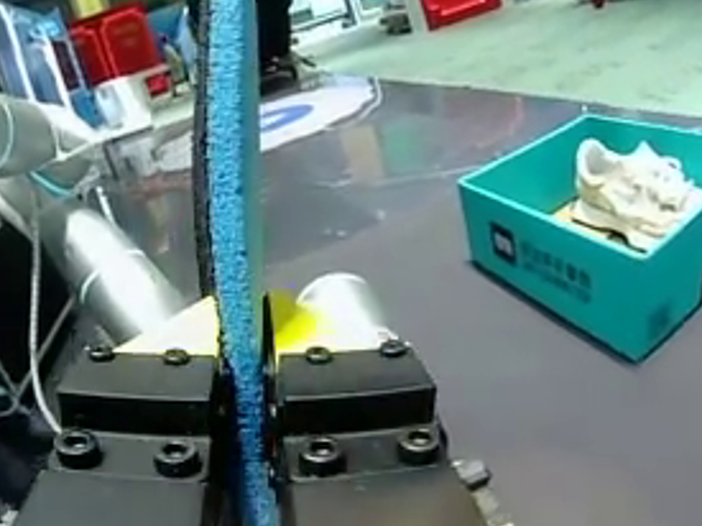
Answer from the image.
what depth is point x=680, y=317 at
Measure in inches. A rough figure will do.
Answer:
~22 inches
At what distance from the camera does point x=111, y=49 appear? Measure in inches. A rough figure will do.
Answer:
~260 inches
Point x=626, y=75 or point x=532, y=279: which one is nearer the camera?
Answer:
point x=532, y=279
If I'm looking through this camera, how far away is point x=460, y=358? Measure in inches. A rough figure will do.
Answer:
~27 inches
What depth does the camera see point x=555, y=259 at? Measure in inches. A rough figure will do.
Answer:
~25 inches
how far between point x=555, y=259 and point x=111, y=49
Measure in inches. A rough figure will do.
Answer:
~298 inches
